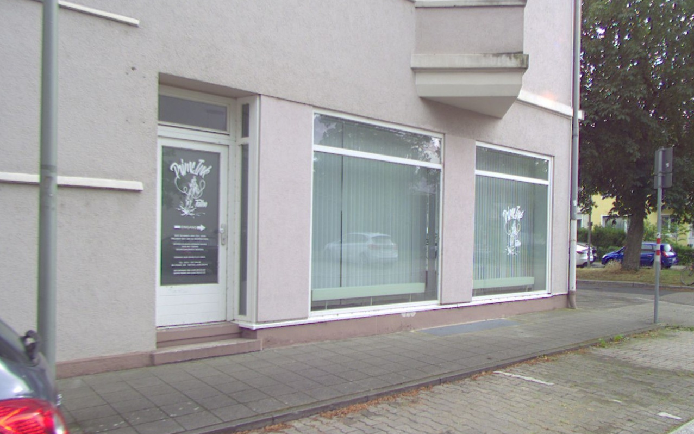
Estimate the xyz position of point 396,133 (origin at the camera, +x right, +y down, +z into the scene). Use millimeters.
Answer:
(779, -1246, 8472)

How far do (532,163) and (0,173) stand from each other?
30.1ft

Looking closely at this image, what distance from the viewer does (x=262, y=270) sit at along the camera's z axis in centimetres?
650

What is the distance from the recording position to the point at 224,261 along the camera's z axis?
659cm

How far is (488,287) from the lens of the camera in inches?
388

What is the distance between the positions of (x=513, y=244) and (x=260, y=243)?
5.71m

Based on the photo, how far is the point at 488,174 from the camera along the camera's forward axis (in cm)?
941

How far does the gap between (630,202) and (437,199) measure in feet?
50.1

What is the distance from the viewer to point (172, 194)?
6.21 m

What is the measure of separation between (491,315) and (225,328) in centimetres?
489

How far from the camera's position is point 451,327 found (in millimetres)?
8288

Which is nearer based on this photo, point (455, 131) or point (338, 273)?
point (338, 273)

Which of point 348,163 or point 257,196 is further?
point 348,163

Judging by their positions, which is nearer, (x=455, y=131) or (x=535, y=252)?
(x=455, y=131)

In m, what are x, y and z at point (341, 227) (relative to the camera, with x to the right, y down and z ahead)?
(-0.08, 0.14, 7.79)

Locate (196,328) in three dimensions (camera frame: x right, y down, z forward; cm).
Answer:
(-173, 123, 617)

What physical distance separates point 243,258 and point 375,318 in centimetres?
210

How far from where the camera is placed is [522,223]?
1061cm

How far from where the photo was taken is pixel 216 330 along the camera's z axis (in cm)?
632

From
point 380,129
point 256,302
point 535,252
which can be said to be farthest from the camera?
point 535,252

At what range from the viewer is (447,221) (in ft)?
28.3

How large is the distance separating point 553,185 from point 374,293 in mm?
4958

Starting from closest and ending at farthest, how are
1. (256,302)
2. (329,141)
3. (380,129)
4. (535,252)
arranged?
(256,302) < (329,141) < (380,129) < (535,252)
